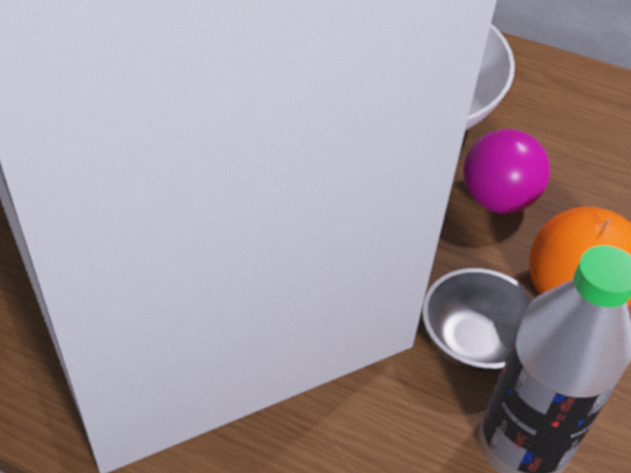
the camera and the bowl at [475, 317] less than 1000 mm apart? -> yes
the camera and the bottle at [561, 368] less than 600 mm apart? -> yes
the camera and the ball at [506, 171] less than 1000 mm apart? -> yes
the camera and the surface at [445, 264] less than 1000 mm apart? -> yes
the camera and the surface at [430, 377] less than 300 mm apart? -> no
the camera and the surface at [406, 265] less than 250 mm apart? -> no
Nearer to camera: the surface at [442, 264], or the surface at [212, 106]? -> surface at [212, 106]
